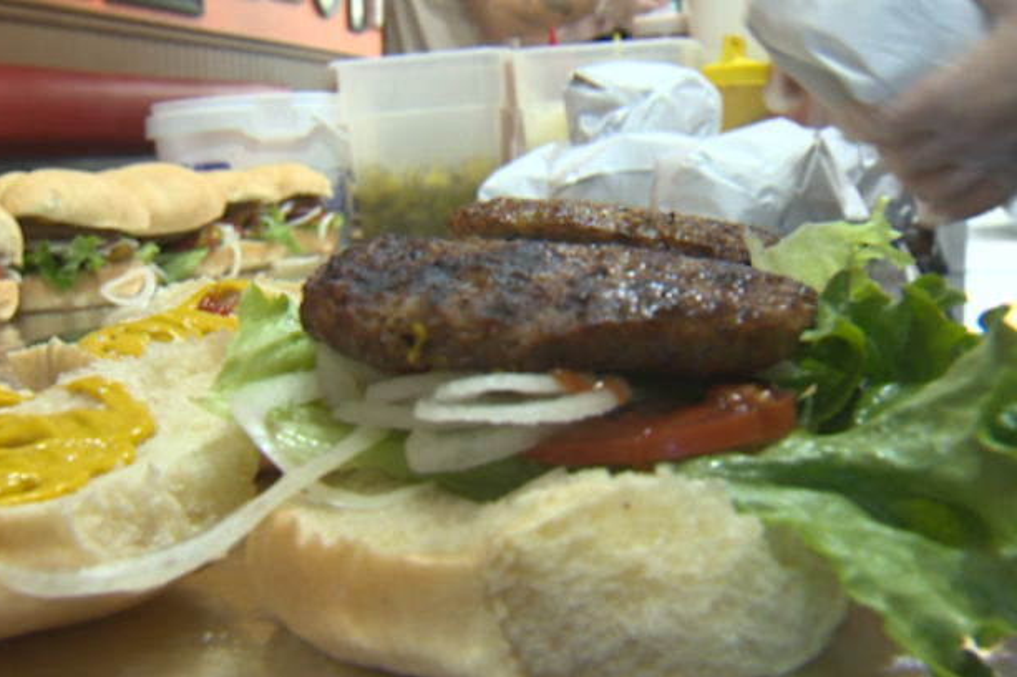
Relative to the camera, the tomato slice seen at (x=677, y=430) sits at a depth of 28.8 centimeters.
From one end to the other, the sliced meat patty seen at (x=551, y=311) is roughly 9.8 centimeters.
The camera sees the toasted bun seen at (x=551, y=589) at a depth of 27.4 centimeters.
